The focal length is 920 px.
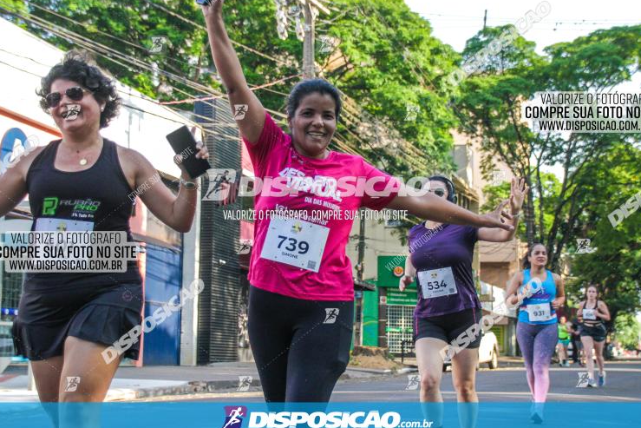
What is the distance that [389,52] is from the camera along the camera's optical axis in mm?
28299

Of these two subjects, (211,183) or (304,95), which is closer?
(304,95)

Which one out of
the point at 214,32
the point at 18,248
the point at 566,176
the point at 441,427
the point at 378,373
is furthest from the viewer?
the point at 566,176

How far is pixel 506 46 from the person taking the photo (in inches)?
1314

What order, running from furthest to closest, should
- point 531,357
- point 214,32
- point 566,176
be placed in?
point 566,176, point 531,357, point 214,32

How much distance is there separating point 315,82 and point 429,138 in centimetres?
2404

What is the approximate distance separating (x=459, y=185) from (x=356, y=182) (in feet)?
130

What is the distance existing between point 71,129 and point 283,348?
1356mm

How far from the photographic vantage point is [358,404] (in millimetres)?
11451

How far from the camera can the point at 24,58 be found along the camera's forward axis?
18.0 m

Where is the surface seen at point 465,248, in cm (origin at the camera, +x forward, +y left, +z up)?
(690, -109, -26)

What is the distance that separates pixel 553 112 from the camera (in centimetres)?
3325

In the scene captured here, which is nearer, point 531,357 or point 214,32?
point 214,32

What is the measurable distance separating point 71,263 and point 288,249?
93 centimetres

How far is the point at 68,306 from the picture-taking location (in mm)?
3828

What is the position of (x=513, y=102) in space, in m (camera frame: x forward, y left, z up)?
(33.59, -7.06, 4.07)

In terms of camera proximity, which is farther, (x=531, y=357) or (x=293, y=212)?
(x=531, y=357)

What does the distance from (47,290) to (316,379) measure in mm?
1198

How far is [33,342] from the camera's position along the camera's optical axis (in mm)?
3861

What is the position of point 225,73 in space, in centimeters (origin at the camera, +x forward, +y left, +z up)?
(392, 40, 60)

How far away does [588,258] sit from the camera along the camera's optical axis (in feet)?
146

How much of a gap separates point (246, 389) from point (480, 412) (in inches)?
251

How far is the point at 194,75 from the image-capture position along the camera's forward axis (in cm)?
2953
